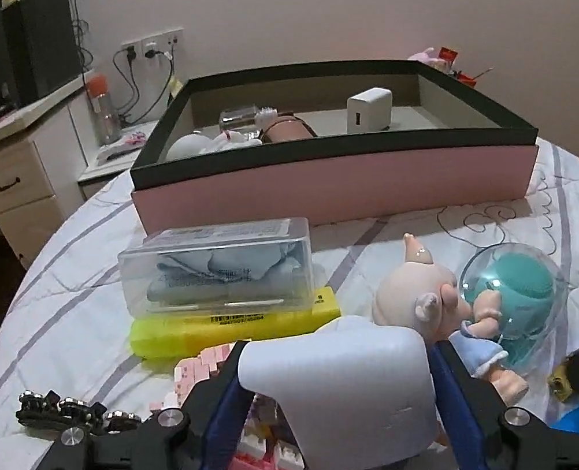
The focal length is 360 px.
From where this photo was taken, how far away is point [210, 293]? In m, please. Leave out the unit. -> 0.161
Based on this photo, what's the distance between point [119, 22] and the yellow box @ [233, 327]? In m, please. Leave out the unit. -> 1.390
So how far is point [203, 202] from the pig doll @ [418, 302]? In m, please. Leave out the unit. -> 0.141
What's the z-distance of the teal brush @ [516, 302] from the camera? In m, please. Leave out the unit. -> 0.132
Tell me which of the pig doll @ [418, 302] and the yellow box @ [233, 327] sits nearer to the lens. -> pig doll
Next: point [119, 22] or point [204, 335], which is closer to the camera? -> point [204, 335]
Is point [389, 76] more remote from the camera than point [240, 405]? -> Yes.
